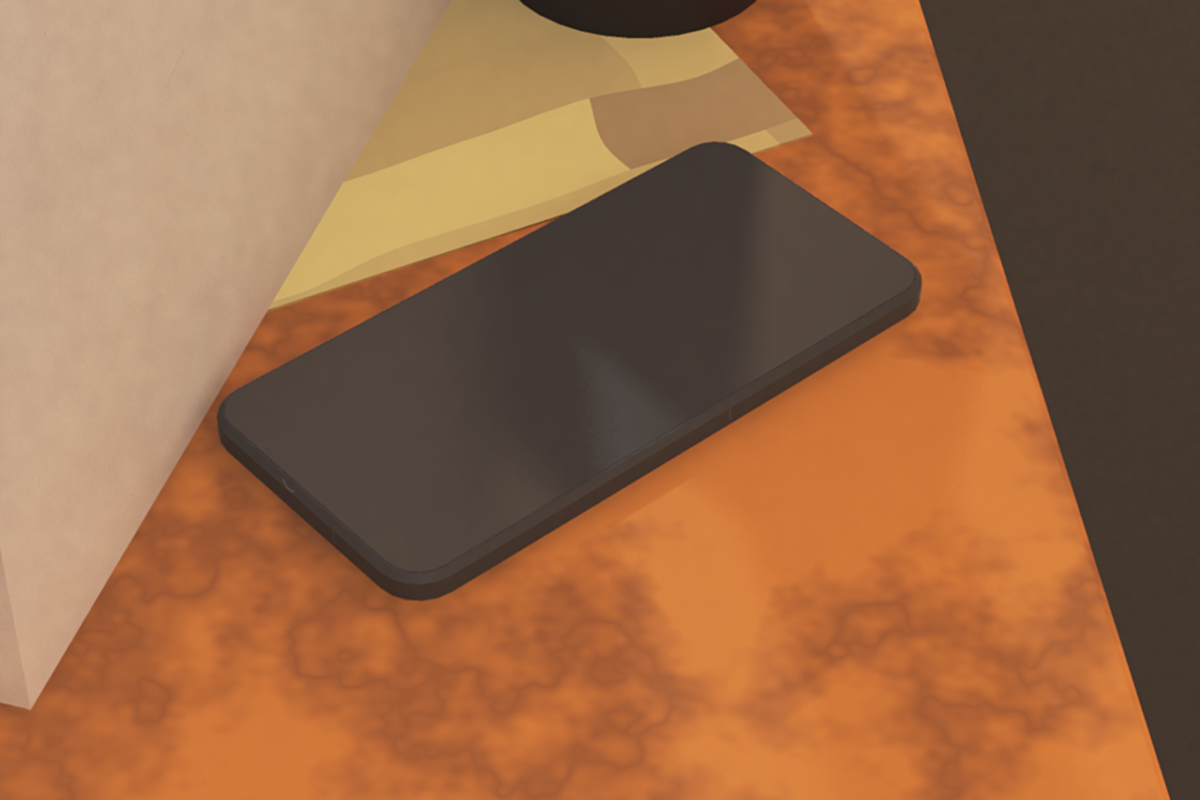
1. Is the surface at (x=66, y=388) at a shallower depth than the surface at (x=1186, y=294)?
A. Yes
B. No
A.
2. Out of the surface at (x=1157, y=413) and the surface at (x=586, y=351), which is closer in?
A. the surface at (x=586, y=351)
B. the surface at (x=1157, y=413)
A.
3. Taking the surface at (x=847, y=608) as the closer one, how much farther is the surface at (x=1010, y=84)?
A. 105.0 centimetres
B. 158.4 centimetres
B.
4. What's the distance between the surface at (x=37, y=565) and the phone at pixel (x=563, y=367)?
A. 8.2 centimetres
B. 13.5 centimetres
B.
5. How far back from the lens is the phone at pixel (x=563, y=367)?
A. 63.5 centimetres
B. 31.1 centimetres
A.
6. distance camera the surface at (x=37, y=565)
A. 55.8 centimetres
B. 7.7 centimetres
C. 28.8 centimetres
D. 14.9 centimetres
A.
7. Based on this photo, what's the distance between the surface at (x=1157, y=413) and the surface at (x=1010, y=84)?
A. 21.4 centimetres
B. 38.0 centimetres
B.
